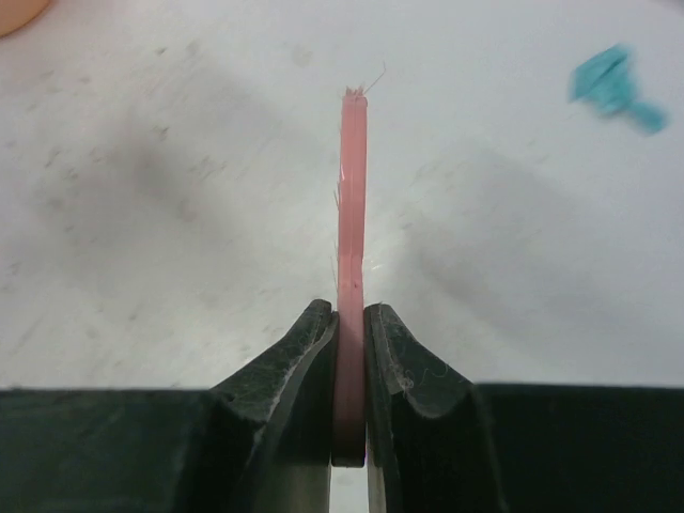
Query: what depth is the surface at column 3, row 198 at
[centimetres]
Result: 51.0 cm
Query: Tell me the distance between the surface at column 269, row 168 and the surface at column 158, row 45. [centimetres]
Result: 20.2 cm
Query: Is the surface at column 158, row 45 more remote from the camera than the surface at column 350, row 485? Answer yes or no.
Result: Yes
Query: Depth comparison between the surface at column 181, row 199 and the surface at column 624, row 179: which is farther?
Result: The surface at column 181, row 199
